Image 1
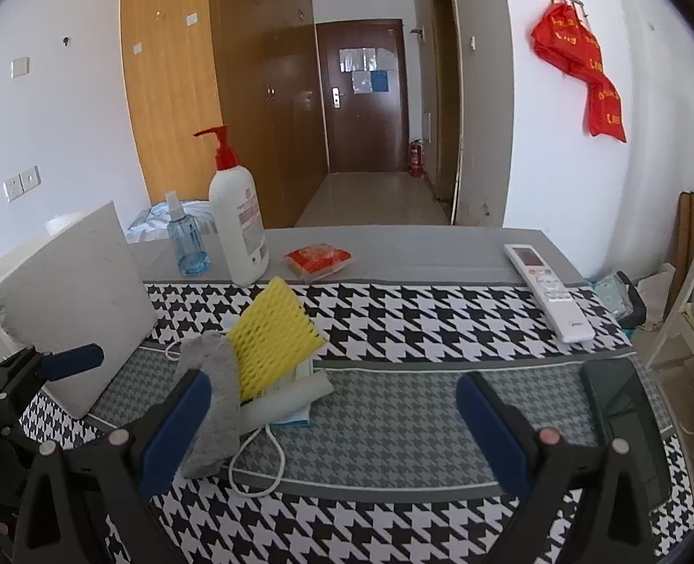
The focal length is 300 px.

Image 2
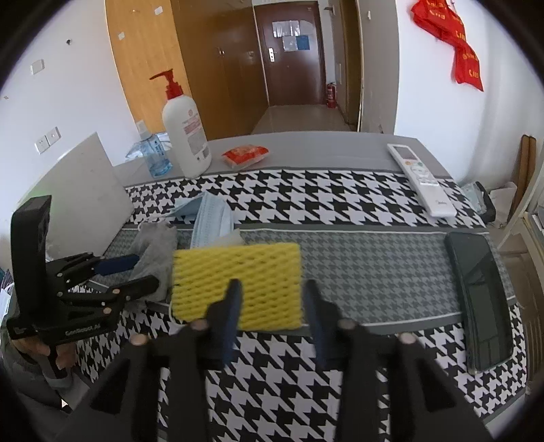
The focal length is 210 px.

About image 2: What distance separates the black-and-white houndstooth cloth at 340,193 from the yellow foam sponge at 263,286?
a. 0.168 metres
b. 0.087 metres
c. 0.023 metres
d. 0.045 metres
a
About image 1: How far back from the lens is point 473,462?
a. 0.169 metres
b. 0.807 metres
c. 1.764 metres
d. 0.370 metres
a
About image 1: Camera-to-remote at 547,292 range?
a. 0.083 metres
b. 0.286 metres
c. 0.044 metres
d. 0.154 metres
b
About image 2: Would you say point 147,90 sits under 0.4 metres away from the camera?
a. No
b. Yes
a
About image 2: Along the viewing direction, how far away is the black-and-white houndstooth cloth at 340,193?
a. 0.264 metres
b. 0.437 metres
a
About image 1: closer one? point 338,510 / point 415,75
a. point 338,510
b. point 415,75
a
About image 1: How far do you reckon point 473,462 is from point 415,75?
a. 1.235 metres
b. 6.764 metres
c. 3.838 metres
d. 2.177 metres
c
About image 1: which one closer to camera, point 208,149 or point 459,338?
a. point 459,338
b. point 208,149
a
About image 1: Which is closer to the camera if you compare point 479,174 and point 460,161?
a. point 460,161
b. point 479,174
b
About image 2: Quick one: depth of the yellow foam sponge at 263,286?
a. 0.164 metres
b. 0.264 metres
a
